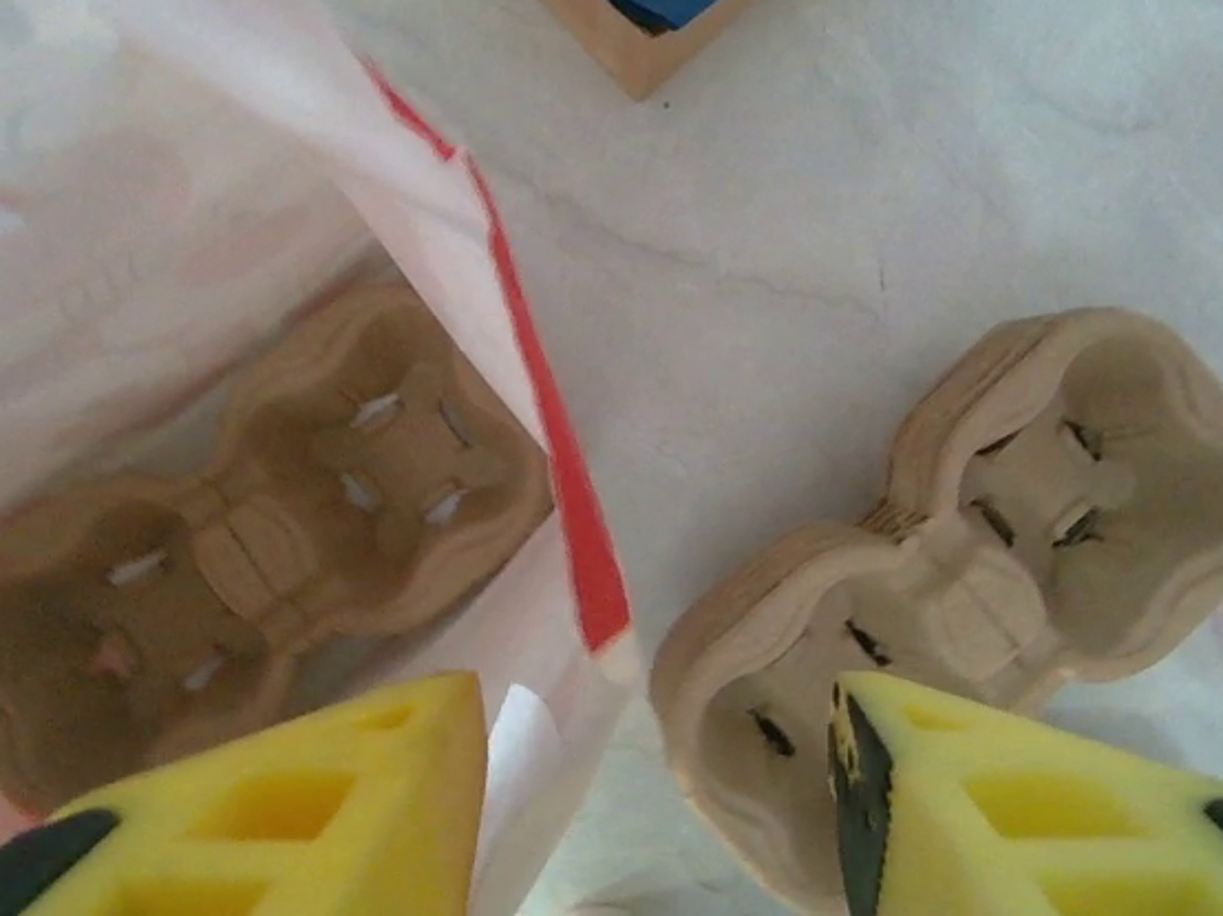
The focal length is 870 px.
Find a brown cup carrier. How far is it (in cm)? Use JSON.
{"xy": [1078, 506], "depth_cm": 31.3}
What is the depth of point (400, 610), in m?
0.299
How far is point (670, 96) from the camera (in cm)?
35.4
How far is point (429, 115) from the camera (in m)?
0.346
